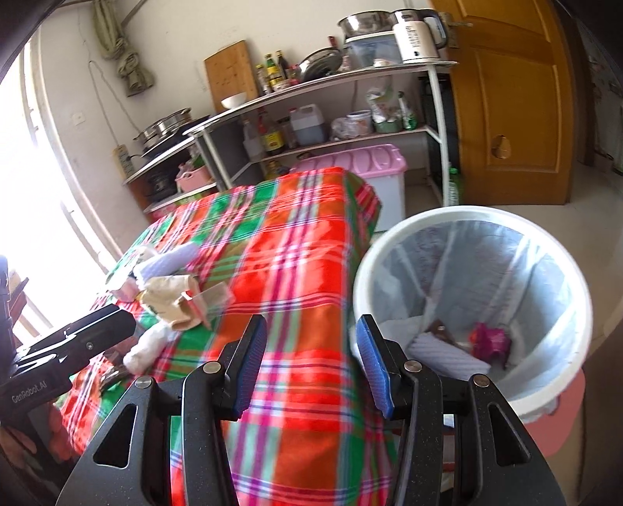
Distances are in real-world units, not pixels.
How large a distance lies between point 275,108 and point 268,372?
131.0 cm

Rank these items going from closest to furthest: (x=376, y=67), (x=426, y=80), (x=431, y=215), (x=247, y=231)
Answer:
1. (x=431, y=215)
2. (x=247, y=231)
3. (x=376, y=67)
4. (x=426, y=80)

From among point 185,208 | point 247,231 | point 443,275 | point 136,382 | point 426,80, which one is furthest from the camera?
point 426,80

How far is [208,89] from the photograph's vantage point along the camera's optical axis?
3.643 feet

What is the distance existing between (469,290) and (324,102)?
4.005ft

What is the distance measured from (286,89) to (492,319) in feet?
3.06

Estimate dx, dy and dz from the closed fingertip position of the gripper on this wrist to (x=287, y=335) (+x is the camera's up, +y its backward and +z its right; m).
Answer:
(-0.025, -0.067, -0.020)

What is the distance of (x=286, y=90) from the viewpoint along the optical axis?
0.73 metres

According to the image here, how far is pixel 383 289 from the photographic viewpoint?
23.5cm

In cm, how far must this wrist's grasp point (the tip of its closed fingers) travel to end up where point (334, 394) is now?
6.0

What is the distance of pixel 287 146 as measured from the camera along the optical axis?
1209 mm

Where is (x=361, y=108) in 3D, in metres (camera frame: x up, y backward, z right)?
(0.836, -1.085, 0.279)

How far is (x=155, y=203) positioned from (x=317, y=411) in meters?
1.59

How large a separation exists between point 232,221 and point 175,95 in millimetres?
1485

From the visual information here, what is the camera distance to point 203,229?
1.399 feet

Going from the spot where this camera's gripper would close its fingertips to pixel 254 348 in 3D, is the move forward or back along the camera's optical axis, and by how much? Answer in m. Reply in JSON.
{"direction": "back", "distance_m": 0.034}

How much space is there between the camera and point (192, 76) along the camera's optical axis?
1048 millimetres

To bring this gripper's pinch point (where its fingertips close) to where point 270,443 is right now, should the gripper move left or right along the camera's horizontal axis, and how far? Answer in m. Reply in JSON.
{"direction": "left", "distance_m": 0.028}

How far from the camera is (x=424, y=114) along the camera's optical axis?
0.95m

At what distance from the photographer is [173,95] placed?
1130 mm

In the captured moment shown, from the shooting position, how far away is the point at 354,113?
1.06 meters

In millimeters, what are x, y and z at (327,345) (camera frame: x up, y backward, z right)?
(-64, -178, 14)

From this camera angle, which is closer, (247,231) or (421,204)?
(247,231)

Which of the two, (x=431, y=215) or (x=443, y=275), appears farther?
(x=443, y=275)

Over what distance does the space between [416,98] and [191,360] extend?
1372 millimetres

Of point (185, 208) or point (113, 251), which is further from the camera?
point (113, 251)

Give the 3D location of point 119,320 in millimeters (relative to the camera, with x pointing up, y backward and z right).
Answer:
(-38, -115, -122)
